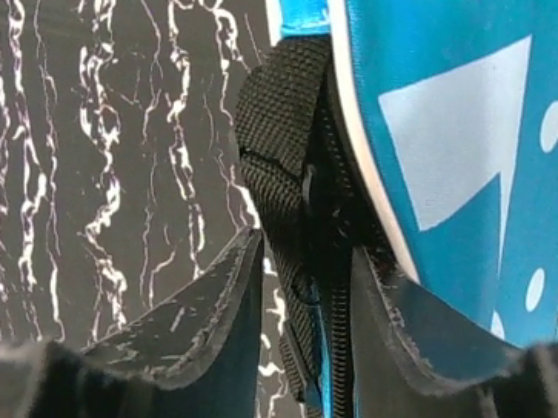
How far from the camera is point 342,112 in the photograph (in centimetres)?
12.1

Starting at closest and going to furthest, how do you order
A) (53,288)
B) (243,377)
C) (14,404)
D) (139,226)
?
(14,404), (243,377), (139,226), (53,288)

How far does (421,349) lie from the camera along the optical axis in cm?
7.8

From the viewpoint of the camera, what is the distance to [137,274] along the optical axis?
510 mm

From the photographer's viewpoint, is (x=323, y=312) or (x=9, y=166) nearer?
(x=323, y=312)

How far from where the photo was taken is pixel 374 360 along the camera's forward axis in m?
0.091

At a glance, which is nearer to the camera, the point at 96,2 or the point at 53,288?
the point at 96,2

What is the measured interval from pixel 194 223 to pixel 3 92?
0.960 feet

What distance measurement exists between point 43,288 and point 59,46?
22.9 centimetres

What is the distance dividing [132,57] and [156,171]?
0.320 ft

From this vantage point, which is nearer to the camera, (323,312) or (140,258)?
(323,312)

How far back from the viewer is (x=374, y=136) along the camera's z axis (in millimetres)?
123

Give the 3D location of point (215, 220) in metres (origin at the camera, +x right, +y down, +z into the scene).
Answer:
(-0.046, 0.008, 0.453)

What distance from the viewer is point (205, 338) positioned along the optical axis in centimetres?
8.5

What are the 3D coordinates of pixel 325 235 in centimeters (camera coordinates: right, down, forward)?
(1.0, 0.6, 13.2)

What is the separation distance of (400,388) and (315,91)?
70 mm

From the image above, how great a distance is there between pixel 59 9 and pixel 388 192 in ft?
1.689

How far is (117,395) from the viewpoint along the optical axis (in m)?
0.044

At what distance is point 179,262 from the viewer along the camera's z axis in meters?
0.480

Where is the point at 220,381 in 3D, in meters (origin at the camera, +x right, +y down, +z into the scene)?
(-0.007, 0.022, 0.080)

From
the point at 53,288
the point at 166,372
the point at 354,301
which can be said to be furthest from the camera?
the point at 53,288

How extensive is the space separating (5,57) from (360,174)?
586 mm

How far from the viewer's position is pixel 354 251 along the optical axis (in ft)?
0.435
